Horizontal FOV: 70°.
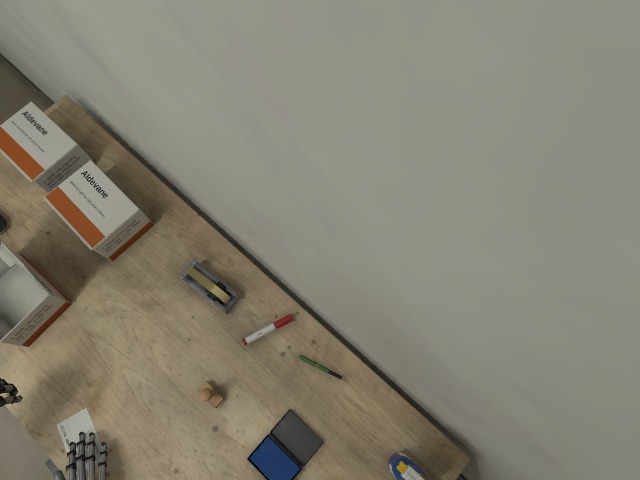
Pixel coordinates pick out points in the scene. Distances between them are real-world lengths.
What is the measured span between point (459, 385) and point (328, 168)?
16.34 inches

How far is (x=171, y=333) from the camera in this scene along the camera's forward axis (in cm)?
113.7

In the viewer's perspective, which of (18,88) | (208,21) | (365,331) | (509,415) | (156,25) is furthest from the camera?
(18,88)

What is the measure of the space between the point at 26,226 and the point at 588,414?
4.414 feet

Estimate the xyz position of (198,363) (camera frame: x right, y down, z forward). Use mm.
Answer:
(-298, 303, 1113)

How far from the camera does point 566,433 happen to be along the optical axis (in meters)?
0.457

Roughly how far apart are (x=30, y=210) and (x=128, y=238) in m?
0.317

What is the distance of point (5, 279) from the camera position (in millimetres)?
1183

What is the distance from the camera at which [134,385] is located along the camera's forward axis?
3.601 ft

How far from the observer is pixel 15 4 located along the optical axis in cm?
87.5

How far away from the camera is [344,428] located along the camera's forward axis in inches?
41.82

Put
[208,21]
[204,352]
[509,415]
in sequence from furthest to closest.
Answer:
[204,352] → [509,415] → [208,21]

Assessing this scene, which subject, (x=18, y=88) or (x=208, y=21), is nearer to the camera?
(x=208, y=21)

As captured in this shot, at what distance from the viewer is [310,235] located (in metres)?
0.593

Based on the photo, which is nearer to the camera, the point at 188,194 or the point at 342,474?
the point at 342,474

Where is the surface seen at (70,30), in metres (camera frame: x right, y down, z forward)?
(-0.382, -0.321, 0.694)

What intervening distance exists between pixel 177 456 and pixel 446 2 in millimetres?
1121

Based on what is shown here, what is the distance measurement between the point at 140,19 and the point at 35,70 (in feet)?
5.213

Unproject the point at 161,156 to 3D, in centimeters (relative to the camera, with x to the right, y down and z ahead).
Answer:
(-35.9, -18.9, 102.6)

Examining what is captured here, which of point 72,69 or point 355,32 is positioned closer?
point 355,32

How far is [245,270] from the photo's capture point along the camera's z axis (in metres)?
1.188

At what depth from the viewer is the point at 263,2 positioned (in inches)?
10.16

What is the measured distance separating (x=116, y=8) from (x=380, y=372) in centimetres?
97.7
